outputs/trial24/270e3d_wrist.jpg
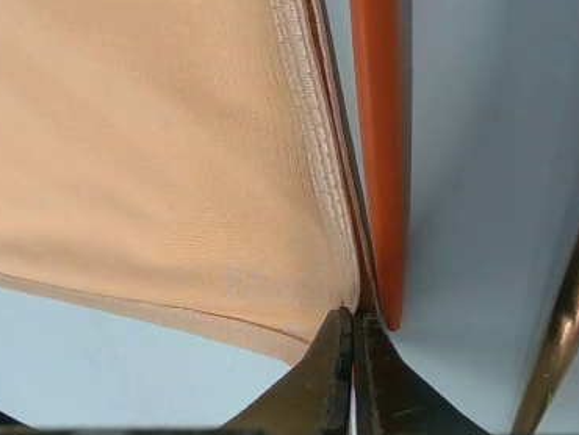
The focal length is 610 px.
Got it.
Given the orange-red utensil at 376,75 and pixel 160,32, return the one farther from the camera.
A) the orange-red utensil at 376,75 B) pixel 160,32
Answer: B)
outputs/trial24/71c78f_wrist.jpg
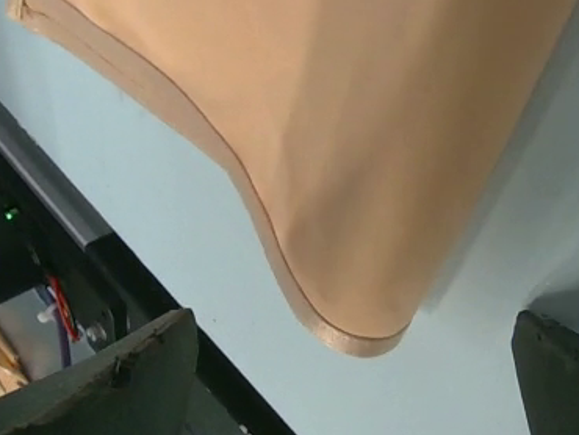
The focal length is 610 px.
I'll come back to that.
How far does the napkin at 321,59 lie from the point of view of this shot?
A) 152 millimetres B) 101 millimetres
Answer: A)
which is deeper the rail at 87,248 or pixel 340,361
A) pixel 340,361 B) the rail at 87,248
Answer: B)
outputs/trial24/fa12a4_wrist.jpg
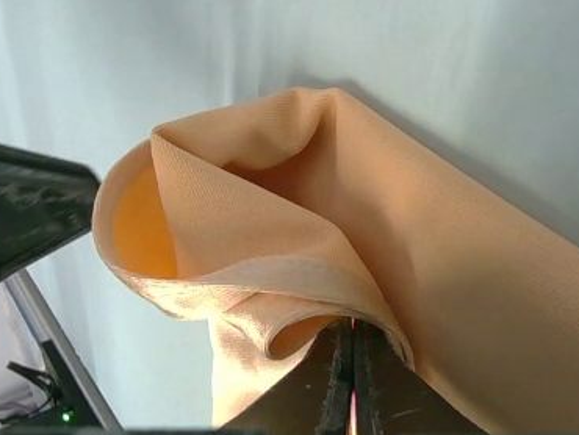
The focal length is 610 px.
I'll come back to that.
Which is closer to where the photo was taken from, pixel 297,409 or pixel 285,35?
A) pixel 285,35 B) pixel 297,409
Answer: B)
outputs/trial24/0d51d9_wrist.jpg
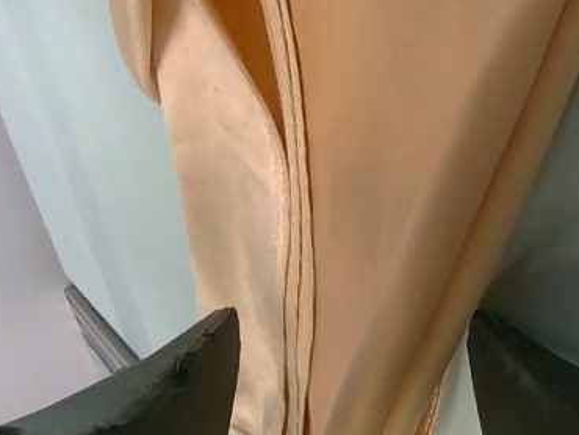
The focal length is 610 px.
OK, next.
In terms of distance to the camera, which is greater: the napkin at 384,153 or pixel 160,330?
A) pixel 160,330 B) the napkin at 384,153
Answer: A)
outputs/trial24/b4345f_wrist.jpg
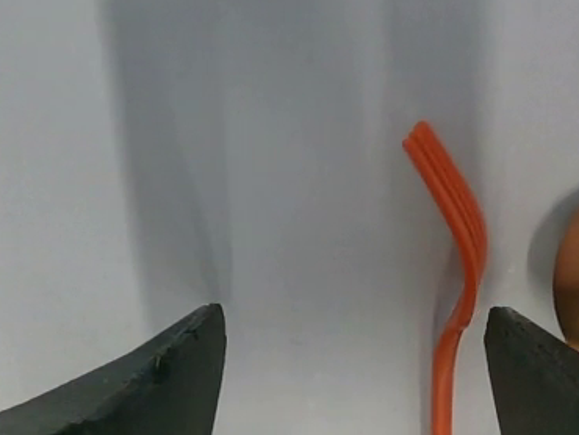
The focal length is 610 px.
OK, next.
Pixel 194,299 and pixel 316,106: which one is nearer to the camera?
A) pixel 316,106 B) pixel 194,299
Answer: A)
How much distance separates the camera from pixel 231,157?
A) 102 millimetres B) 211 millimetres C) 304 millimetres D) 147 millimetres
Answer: D)
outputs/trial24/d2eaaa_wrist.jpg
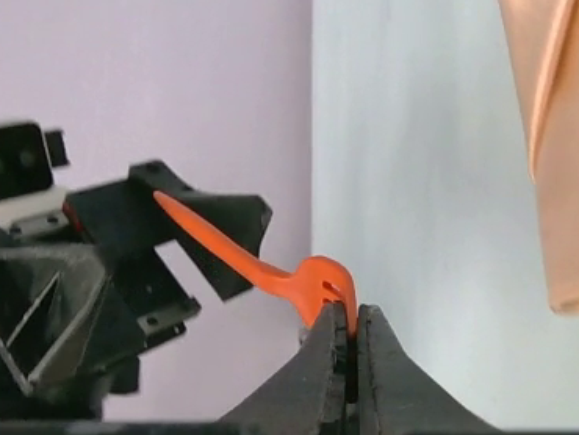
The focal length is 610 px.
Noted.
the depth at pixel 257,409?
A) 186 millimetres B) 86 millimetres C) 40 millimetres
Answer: B)
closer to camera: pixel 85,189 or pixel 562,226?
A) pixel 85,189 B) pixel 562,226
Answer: B)
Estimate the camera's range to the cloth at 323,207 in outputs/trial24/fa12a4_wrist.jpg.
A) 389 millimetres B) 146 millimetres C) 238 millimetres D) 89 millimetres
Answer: B)
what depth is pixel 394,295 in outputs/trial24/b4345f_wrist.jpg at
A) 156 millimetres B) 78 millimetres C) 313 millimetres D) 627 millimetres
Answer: A)
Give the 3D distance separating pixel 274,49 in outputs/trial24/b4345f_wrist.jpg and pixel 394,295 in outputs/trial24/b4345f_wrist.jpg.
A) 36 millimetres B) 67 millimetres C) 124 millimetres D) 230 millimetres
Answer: B)
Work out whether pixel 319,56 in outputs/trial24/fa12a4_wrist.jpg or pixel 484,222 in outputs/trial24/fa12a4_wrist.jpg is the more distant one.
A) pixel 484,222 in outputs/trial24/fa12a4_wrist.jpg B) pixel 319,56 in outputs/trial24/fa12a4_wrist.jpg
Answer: B)
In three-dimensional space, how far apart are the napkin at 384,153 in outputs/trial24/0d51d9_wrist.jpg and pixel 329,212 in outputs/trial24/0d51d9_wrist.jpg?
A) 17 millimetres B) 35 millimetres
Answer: B)
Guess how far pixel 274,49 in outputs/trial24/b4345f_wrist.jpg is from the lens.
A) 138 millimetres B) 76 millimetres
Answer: A)
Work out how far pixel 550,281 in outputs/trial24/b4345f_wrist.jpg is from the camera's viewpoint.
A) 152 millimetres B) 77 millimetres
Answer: A)
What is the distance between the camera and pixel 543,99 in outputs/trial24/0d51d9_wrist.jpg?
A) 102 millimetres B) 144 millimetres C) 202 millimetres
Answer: A)
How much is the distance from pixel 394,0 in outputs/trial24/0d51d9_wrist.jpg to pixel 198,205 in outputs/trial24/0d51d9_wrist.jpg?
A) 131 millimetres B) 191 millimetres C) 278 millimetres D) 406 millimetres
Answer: A)
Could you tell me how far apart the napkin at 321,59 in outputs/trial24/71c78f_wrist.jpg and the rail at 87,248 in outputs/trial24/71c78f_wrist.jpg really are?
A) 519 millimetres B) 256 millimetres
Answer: B)
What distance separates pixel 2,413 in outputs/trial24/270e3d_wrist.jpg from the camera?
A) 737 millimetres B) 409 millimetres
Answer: B)
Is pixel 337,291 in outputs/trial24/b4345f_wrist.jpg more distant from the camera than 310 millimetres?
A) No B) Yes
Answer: A)
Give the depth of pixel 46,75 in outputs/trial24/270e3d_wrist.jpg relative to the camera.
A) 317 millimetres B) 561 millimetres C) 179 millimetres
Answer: C)
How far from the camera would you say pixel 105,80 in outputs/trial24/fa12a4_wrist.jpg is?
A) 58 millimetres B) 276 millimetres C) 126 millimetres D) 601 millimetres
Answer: B)
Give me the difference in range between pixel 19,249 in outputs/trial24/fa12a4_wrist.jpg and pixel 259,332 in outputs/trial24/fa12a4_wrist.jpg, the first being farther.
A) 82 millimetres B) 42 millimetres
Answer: B)
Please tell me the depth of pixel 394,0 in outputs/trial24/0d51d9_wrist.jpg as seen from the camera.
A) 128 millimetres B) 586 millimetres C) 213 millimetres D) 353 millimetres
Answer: A)
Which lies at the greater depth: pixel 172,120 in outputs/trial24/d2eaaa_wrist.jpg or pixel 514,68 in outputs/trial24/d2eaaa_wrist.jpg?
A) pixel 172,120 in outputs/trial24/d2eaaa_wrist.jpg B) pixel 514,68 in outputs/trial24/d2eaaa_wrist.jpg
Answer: A)
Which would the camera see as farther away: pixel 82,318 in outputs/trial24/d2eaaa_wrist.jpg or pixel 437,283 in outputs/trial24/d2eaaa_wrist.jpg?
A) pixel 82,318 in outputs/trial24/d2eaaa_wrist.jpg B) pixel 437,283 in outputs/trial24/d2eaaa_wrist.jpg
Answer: B)
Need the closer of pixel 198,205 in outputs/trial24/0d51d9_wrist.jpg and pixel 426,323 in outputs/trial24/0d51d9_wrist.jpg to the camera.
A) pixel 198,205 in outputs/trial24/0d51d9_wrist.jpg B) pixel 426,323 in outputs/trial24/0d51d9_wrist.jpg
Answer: B)
